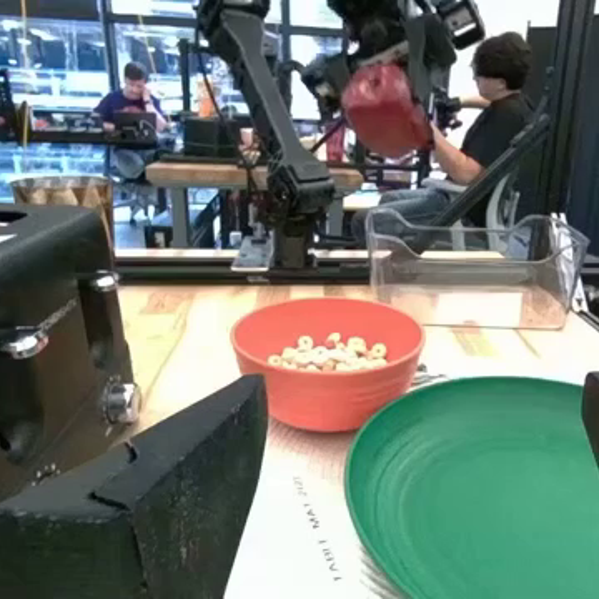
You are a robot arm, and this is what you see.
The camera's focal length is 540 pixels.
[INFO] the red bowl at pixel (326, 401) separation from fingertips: 10.4 inches.
